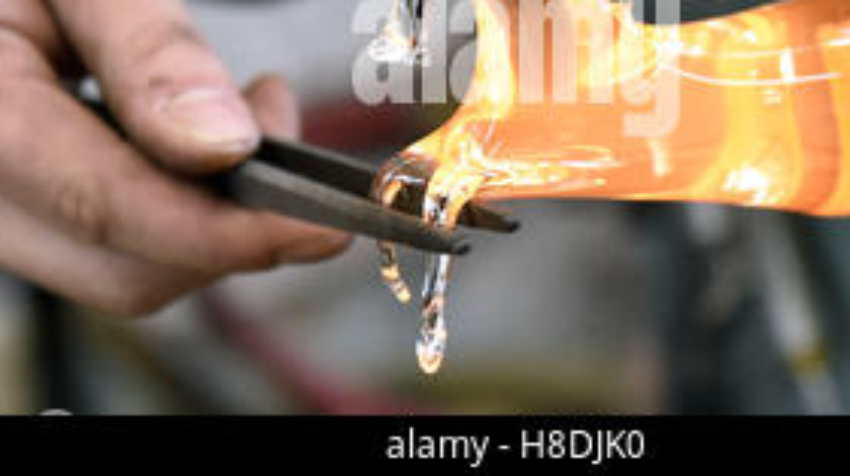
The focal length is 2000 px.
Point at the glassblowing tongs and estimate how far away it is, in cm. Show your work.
Pixel: (335, 195)
Edge pixels: (83, 101), (511, 231)
Span in pixels = √((511 − 83)² + (231 − 101)²) = 447 px
True span ≈ 10.1 cm
Distance = focal length × true span / span in pixels = 2000 × 10.1 / 447 = 45.2 cm
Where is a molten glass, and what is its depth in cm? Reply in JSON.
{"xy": [690, 80], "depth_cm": 40.9}
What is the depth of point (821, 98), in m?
0.403
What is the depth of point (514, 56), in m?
0.418
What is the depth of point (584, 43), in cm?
41.4
